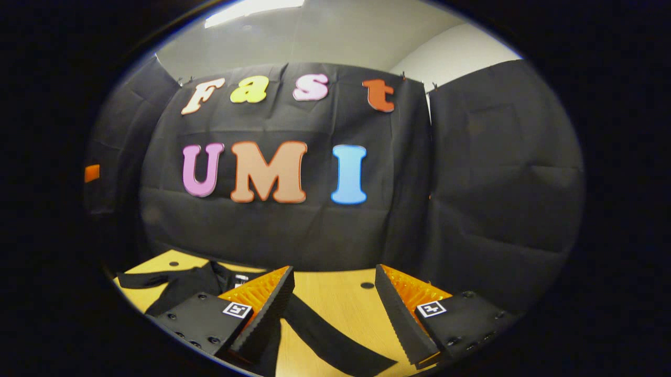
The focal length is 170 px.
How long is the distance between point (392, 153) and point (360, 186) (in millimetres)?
274

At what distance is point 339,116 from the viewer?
0.797m

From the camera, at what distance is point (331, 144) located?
800mm

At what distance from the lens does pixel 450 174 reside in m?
0.759

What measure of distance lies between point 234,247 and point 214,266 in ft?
0.706

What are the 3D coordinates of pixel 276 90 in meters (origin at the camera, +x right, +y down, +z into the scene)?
(-0.309, -0.735, 0.737)

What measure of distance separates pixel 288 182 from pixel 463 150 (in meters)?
0.907

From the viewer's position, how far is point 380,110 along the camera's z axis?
838 mm

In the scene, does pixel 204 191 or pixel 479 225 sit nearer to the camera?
pixel 479 225

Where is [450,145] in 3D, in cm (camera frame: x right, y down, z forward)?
(66.2, -37.6, 74.1)

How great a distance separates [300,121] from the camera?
77.7cm

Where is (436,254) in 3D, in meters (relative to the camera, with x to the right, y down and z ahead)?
(0.574, 0.304, 0.778)

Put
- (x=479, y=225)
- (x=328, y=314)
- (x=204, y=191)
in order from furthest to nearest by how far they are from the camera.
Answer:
(x=204, y=191) → (x=479, y=225) → (x=328, y=314)

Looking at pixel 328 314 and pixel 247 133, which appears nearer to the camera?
pixel 328 314

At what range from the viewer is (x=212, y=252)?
2.376ft

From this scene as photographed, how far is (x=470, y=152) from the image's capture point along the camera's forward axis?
61.5 cm

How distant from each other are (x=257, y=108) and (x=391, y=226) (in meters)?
1.004

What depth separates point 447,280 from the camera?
0.652m

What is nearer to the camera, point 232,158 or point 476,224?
point 476,224

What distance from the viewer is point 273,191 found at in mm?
765

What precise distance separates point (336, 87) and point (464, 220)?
106.6 centimetres

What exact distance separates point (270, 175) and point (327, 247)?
0.464 m

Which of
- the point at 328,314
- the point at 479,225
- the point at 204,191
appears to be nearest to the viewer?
the point at 328,314
